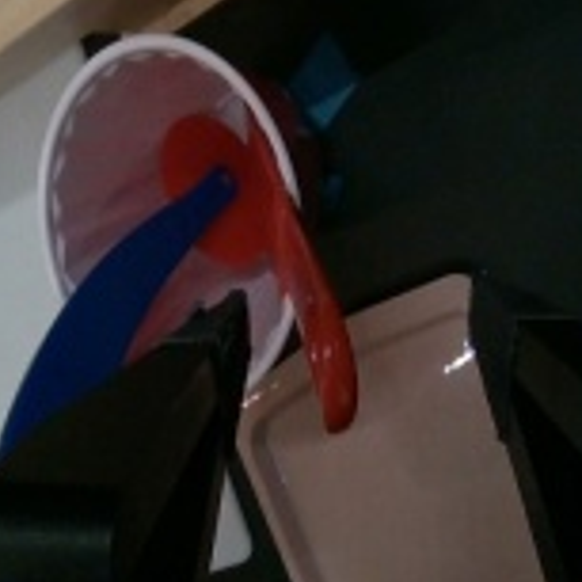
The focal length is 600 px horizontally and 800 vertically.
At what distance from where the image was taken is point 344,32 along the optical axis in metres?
0.268

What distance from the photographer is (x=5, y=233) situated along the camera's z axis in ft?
1.179

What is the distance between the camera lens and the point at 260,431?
1.092 ft

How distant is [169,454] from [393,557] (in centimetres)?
26.4

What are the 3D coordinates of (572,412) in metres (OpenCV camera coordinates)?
(0.046, 0.015, 0.095)

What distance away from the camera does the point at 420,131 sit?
27.0 centimetres

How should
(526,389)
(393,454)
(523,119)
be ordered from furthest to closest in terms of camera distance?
(393,454) > (523,119) > (526,389)

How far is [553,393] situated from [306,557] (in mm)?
263

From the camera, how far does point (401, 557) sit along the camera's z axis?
32.8 centimetres

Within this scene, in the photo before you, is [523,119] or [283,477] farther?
[283,477]

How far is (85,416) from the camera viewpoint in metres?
0.092

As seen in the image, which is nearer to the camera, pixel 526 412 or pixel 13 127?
pixel 526 412

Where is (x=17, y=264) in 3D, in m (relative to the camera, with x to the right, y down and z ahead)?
(-0.163, -0.012, 0.363)

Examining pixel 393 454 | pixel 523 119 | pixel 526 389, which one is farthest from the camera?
pixel 393 454

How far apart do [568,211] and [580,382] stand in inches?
7.56

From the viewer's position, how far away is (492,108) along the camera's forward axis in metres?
0.259

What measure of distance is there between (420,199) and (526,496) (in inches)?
6.90

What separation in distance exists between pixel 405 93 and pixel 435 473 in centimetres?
14.7

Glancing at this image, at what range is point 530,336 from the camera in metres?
0.108

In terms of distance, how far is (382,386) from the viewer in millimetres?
310

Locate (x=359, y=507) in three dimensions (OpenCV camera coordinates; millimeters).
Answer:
(38, 89, 330)

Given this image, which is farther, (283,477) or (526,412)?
(283,477)

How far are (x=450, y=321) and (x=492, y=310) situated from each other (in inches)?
6.48
